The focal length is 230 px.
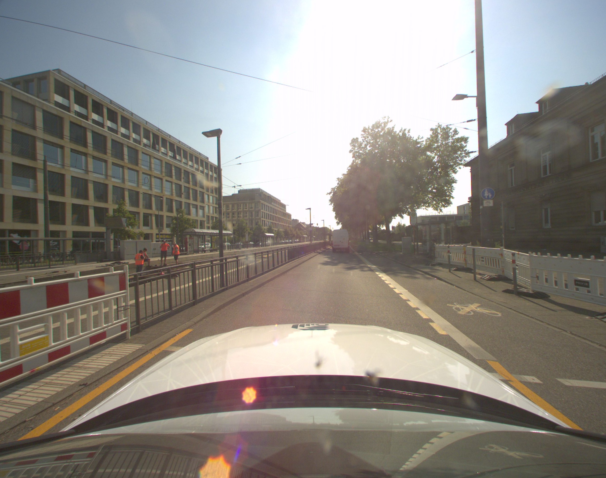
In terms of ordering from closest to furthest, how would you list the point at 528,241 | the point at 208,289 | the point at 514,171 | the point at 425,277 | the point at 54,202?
the point at 208,289 → the point at 425,277 → the point at 528,241 → the point at 514,171 → the point at 54,202

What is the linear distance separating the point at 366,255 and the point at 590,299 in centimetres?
1605

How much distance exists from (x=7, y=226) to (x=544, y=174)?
169 feet

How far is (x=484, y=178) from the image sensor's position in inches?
961

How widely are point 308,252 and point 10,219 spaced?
33.3 m

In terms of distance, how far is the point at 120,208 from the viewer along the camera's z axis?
30.5 meters

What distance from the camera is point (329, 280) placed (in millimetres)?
8411

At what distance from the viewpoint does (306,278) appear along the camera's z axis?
8.79 meters

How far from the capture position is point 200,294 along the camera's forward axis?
17.6ft

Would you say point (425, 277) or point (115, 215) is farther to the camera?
point (115, 215)

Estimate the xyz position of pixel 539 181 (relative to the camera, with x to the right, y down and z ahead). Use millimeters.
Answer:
(17660, -4248, 17224)

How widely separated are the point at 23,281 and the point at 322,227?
34.5 m

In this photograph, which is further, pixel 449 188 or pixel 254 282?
pixel 449 188

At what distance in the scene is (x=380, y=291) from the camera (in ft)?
21.2

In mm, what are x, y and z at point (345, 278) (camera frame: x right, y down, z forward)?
(1479, 1555, 8776)

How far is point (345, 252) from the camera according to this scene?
24.9m

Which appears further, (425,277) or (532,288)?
(425,277)

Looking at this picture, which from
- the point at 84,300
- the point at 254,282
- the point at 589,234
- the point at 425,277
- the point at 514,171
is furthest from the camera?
the point at 514,171

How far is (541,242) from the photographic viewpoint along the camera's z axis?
1724 centimetres

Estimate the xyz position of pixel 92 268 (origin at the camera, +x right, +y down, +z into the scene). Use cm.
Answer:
(-1314, 185, 1389)

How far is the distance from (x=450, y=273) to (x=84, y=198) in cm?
4470

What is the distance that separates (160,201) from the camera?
151ft

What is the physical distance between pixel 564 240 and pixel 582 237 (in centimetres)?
123
